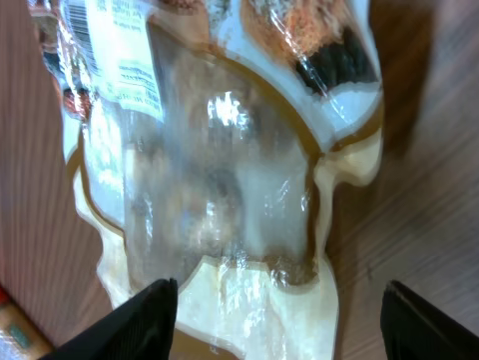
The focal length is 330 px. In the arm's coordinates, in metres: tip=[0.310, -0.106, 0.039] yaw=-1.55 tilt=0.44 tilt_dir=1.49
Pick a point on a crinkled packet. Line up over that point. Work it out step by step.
Crinkled packet: pixel (219, 90)
Going straight down, the gripper lands at: (312, 244)
Offset right in the image ≈ -0.031 m
Offset up in the image ≈ 0.055 m
Image right, in the arm's axes = (cos(yaw), sin(yaw)) = (cos(-1.55), sin(-1.55)) = (0.021, -1.000)
Image up, in the arm's axes = (-sin(yaw), cos(yaw)) = (1.000, 0.021)
Move = offset right × image right + offset up × image up = -0.031 × (0.021, -1.000) + 0.055 × (1.000, 0.021) = (0.054, 0.032) m
Goal = tip + move = (0.310, -0.106) + (0.054, 0.032) = (0.364, -0.074) m
Distance to move = √(0.054² + 0.032²) = 0.063 m
Lined up already (within 0.02 m)? 0.063 ≥ 0.02, so no
